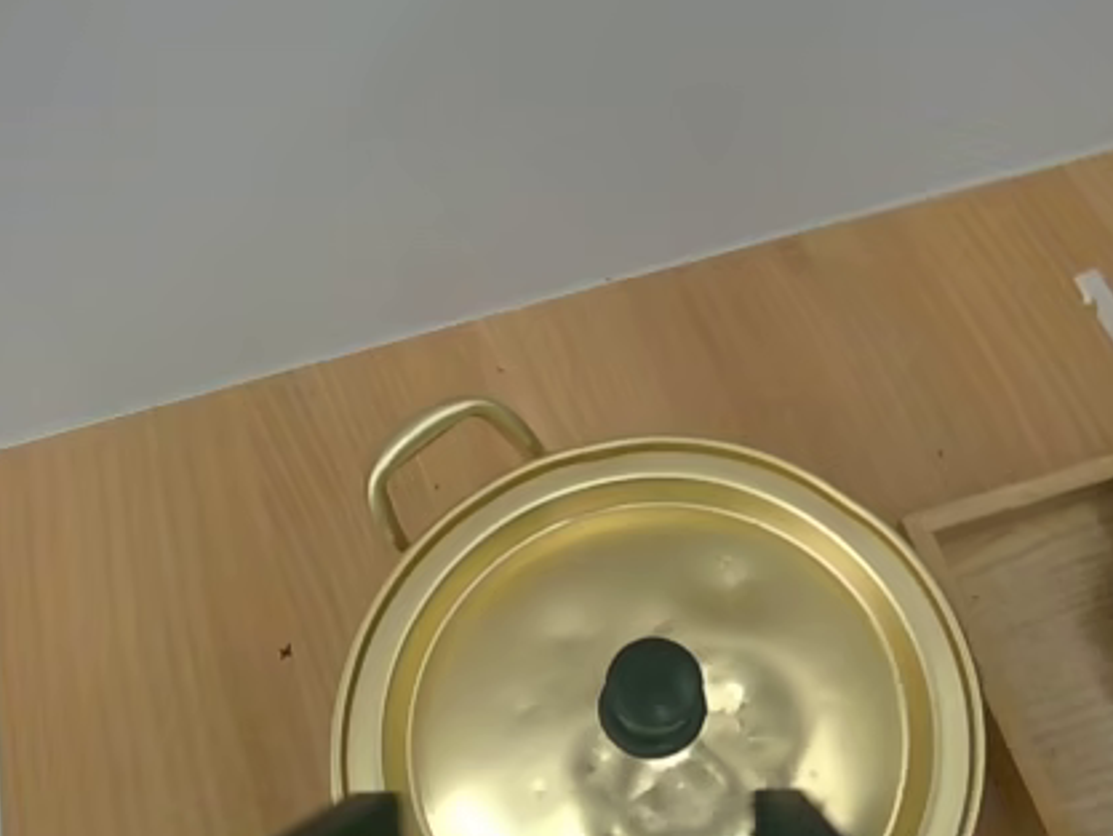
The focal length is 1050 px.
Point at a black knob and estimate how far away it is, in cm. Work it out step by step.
Location: (655, 690)
Edges: (652, 639), (652, 757)
Span in the image = 757 − 639 = 118 px
Real span ≈ 3.0 cm
Distance = focal length × real span ÷ span in the image = 1050 × 3.0 ÷ 118 = 26.7 cm
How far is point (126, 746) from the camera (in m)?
0.35
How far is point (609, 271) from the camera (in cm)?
42.4
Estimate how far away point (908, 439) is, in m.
0.40
